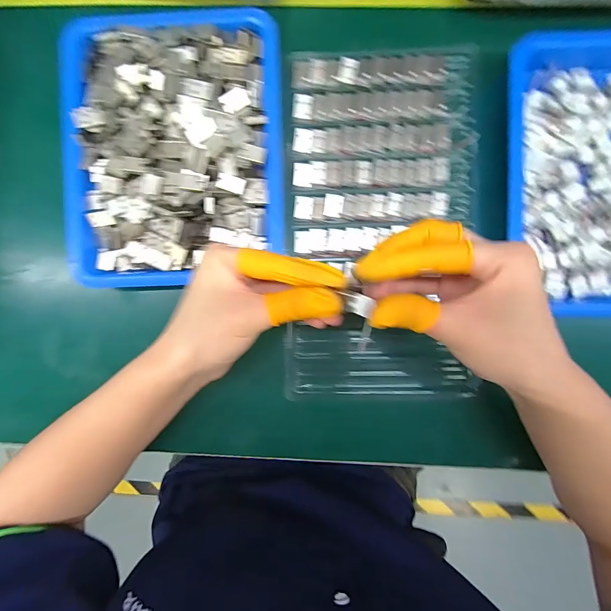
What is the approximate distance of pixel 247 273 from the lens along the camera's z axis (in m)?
0.200

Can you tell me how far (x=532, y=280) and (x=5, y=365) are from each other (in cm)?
41.0

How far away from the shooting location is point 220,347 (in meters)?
0.196

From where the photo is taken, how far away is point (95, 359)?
0.290 m

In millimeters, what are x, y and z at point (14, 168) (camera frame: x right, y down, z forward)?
(-294, -138, 320)

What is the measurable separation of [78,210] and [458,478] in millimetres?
1279

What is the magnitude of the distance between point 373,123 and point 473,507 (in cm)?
120.3

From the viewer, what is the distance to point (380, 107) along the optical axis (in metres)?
0.282

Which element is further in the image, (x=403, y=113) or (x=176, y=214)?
(x=403, y=113)

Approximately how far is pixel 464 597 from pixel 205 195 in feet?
1.169

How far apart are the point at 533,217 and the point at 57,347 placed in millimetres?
424

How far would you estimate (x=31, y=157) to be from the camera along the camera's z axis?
0.333 metres

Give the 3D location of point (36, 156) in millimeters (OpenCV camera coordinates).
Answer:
(-285, -157, 337)

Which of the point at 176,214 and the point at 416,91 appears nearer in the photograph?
the point at 176,214

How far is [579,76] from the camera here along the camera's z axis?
11.30 inches

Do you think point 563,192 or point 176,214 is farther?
point 563,192

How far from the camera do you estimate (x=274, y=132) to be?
0.265 metres

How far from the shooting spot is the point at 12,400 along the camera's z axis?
286mm

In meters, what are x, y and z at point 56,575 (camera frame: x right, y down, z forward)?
(-0.149, 0.161, 0.192)

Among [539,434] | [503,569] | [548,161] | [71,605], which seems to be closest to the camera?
[71,605]

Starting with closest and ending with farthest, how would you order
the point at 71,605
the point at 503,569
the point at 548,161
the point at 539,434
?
the point at 71,605 < the point at 539,434 < the point at 548,161 < the point at 503,569

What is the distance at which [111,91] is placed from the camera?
251 mm

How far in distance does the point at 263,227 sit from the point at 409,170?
0.426 ft
